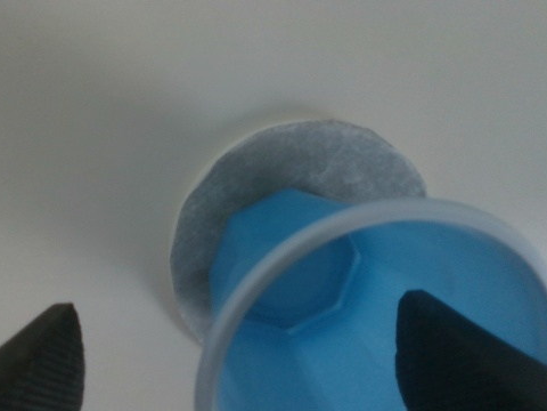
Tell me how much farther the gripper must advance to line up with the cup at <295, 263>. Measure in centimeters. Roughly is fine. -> 5 cm
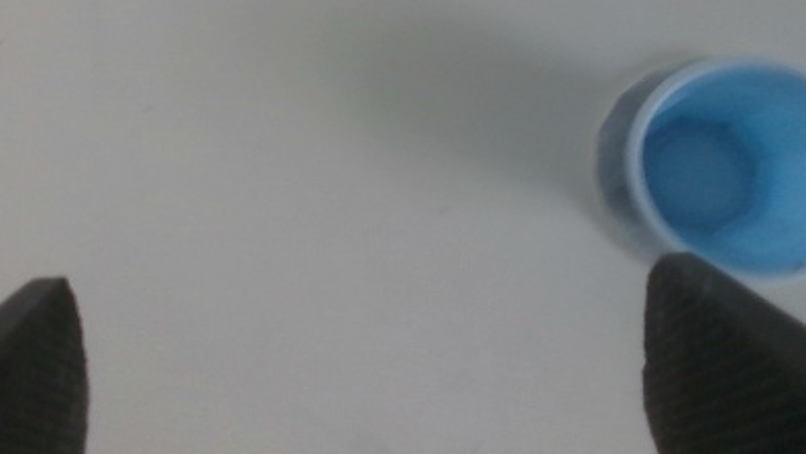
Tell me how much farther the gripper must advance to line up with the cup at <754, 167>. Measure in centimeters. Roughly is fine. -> 22 cm
